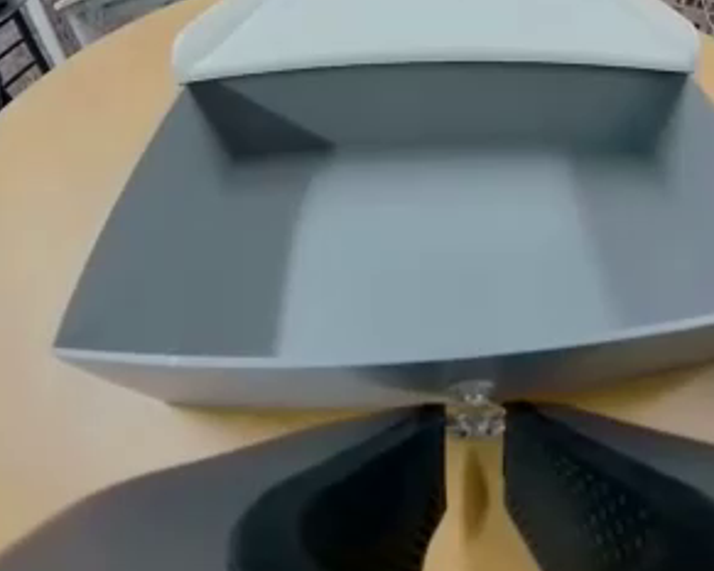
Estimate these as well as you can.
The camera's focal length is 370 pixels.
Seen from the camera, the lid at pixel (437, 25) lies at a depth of 5.2 in.
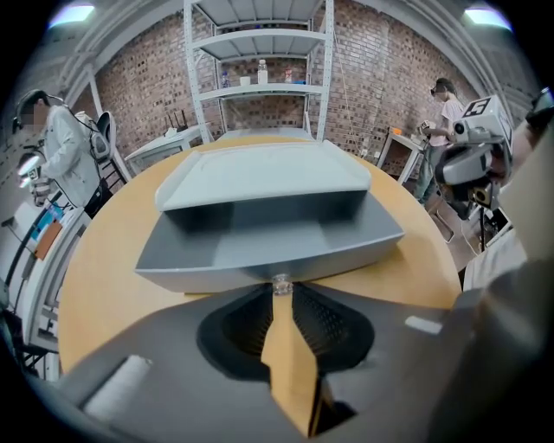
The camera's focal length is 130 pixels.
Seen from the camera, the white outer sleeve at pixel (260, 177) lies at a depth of 5.4 in.
